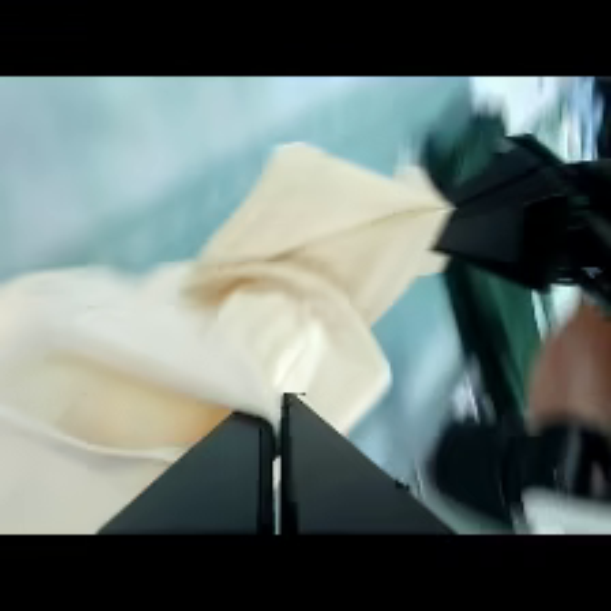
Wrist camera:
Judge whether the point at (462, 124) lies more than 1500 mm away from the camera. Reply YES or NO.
NO.
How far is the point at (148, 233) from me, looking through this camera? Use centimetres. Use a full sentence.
The distance from the camera to the point at (148, 233) is 42.1 cm.
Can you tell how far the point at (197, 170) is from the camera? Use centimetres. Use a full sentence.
The point at (197, 170) appears at a camera distance of 44.8 cm.
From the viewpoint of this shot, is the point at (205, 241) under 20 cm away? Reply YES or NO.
NO.
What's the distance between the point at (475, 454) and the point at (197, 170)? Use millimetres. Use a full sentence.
The real-world distance between the point at (475, 454) and the point at (197, 170) is approximately 420 mm.
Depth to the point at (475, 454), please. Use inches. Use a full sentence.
Measured from the camera, the point at (475, 454) is 26.6 in away.
